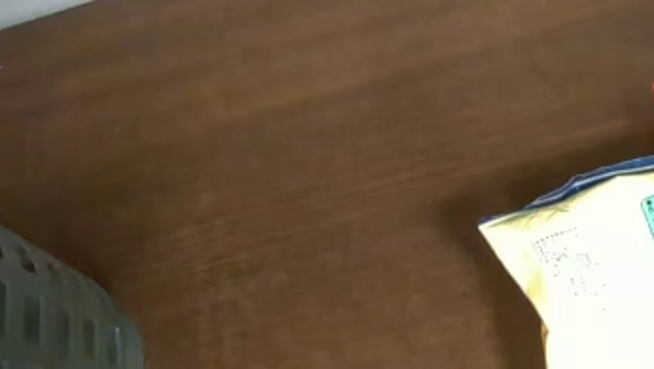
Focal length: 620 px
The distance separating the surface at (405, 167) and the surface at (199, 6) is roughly 224 millimetres.
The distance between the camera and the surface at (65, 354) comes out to 312 millimetres.
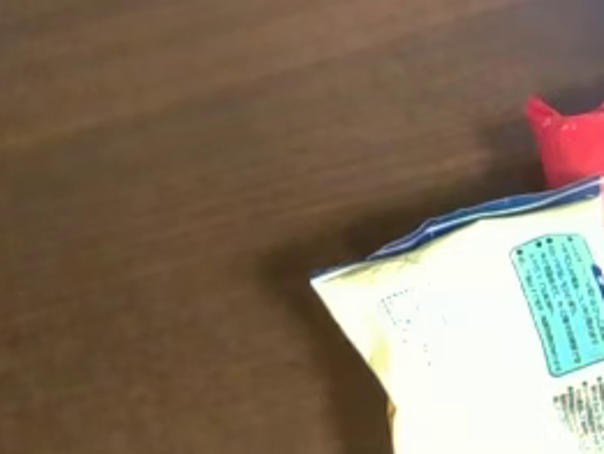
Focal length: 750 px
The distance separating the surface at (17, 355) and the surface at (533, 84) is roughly 310 millimetres.
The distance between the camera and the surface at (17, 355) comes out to 380 millimetres.
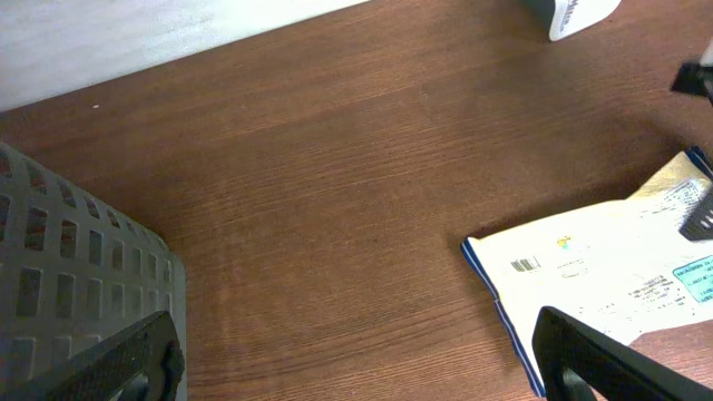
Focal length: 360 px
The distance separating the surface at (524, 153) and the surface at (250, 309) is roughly 324 millimetres.
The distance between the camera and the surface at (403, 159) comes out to 394 millimetres.
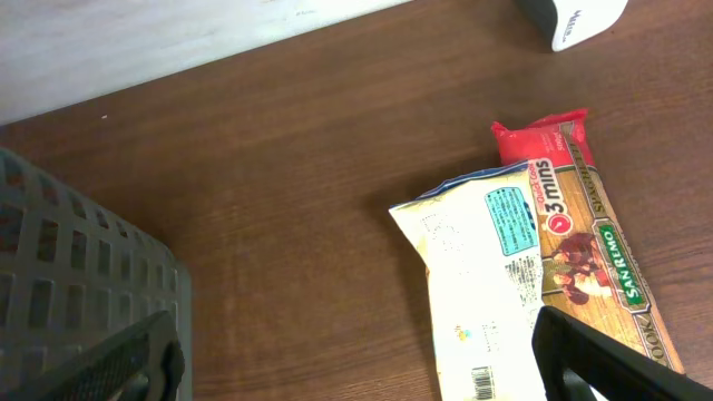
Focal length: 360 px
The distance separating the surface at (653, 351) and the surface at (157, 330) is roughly 346 millimetres.
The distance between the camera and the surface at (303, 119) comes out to 441 millimetres.
